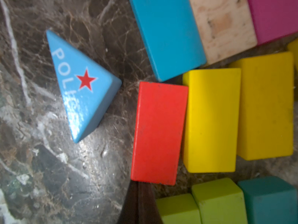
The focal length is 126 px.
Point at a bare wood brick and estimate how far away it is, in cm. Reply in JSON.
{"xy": [223, 29], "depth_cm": 7.0}
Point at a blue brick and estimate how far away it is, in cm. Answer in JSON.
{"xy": [168, 36], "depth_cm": 7.2}
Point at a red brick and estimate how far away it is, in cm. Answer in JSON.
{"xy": [159, 134], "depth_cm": 7.7}
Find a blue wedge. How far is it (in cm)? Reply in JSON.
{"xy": [80, 83], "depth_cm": 6.3}
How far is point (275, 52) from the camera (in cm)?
8.5
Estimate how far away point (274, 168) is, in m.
0.094
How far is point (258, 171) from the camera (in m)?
0.095
